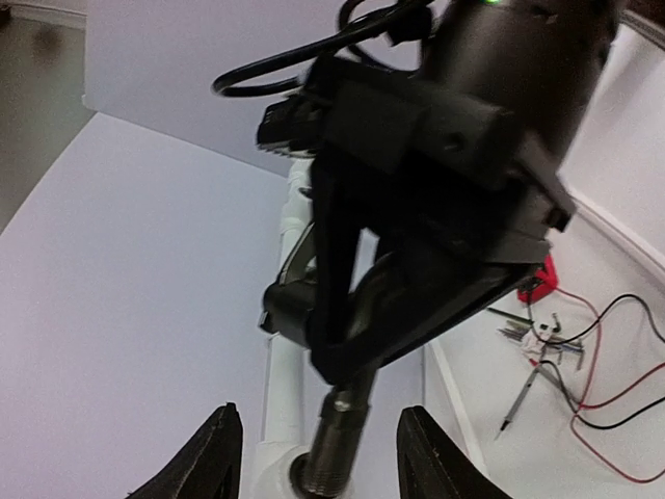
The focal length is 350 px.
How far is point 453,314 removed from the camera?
99 mm

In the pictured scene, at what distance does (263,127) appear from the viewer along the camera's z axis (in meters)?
0.166

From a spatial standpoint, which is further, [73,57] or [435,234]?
[73,57]

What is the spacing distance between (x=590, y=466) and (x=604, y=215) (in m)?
0.333

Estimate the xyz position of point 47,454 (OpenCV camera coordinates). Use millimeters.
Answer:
(-417, 319, 353)

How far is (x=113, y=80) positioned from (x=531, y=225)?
3.017ft

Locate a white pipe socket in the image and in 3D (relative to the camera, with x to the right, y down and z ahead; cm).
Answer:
[272,470], at (-2.4, 10.9, 14.5)

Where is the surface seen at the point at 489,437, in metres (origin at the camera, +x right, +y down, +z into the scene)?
(0.258, 0.301, 0.451)

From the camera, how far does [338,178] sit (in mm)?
99

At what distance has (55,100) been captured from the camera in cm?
77.1

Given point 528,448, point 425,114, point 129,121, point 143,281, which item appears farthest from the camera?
point 129,121

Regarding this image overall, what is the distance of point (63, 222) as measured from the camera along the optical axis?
0.577m

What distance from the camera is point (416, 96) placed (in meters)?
0.068

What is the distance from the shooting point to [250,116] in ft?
2.532

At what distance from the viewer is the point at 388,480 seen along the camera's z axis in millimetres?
548

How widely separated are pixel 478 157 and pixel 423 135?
1.3cm

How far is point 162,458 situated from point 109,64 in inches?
32.50

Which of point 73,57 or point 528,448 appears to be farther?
point 73,57
